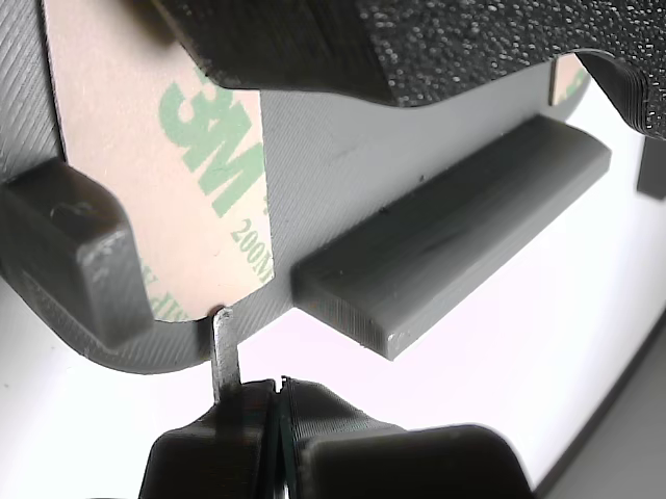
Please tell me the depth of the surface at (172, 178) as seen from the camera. 0.091 m
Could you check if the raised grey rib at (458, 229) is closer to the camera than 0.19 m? yes
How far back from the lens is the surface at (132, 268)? 0.065 m
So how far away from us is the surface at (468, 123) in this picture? 0.145 m
